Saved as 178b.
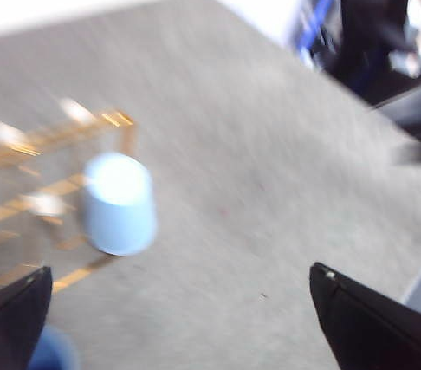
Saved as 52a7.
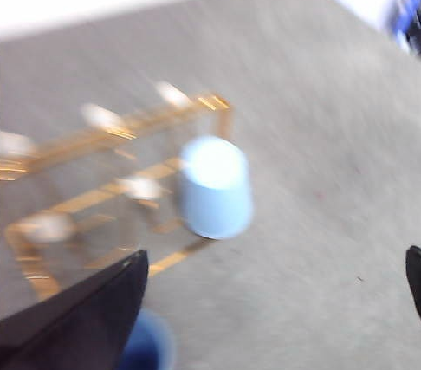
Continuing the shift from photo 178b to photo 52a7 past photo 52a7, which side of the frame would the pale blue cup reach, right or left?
Right

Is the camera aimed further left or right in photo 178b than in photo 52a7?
Right

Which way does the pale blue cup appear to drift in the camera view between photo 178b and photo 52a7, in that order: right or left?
Right

